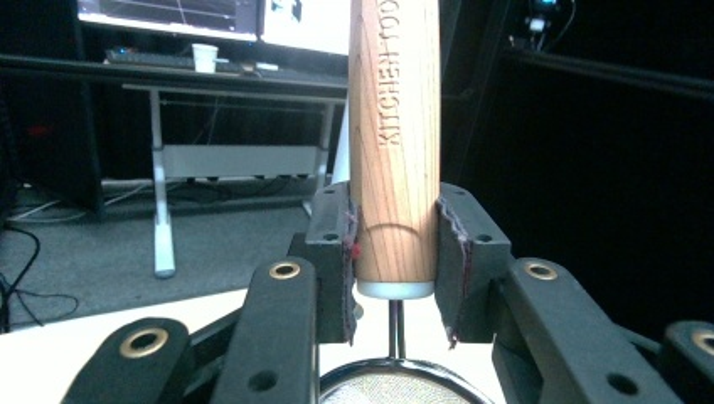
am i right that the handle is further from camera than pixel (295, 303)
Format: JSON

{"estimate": true}

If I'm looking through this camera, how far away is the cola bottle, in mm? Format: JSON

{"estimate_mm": null}

